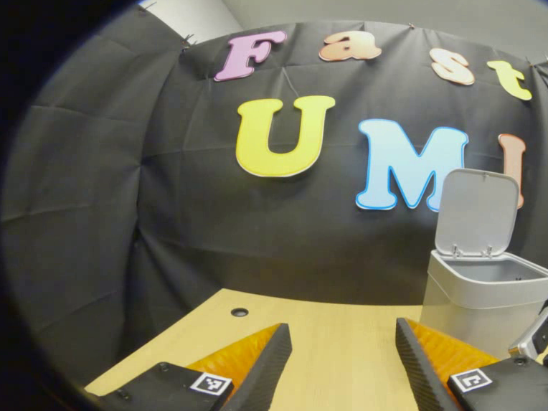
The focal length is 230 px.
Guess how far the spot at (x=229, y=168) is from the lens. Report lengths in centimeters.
85.3 cm

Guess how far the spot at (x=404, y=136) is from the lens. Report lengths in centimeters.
65.1 cm

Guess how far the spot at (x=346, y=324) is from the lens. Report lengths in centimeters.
57.8 cm

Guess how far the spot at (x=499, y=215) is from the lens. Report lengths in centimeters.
33.7 cm

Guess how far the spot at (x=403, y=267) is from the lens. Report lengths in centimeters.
65.6 cm

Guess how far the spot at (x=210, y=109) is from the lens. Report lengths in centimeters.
90.2 cm

